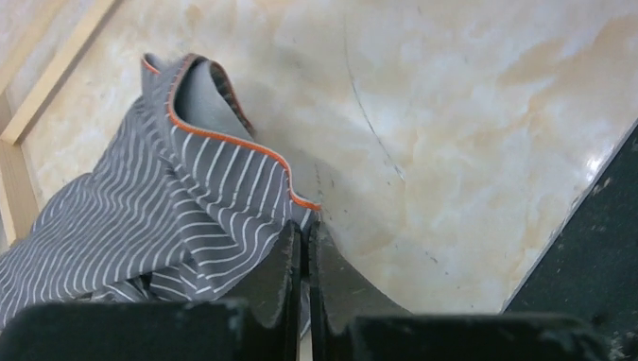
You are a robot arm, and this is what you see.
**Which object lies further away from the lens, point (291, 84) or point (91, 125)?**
Point (91, 125).

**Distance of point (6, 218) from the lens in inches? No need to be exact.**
~13 inches.

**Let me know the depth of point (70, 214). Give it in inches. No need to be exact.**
~11 inches.

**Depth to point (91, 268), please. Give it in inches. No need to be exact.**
~9 inches.

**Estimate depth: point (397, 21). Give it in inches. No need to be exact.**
~8 inches.

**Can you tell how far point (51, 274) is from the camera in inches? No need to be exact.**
~10 inches.

